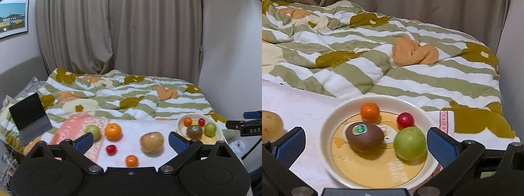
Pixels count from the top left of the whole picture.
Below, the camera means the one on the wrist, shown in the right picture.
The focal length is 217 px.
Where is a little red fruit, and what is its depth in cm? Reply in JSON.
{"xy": [405, 120], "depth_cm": 37.2}
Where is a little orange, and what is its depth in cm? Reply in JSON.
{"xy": [369, 111], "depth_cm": 38.2}
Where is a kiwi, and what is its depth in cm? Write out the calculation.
Position in the image: (364, 137)
Edge pixels: (346, 137), (384, 137)
Size in the image = 384 - 346 = 38 px
Real size: about 6.0 cm
Distance = focal length * real size / size in the image = 217 * 6.0 / 38 = 34.3 cm
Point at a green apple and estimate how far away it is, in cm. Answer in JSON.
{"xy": [410, 143], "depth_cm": 31.1}
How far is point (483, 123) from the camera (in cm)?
49.8
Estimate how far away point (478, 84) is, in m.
0.770
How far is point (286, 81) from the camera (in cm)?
77.6
